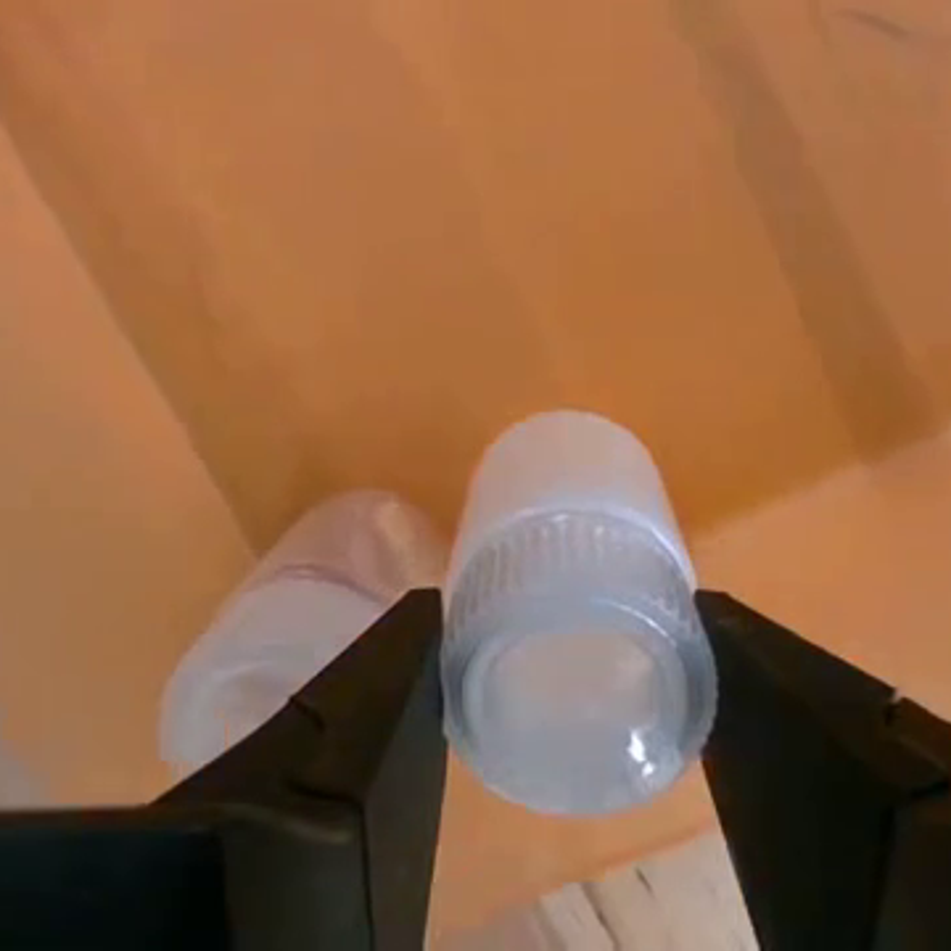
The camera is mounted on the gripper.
Operator: Set the gripper width for the bottle at (579, 682): how wide is it (cm)?
Robot: ~2.8 centimeters
Operator: Could you estimate how far the bottle at (579, 682) is from the camera (cm)?
Robot: ~9.5 centimeters
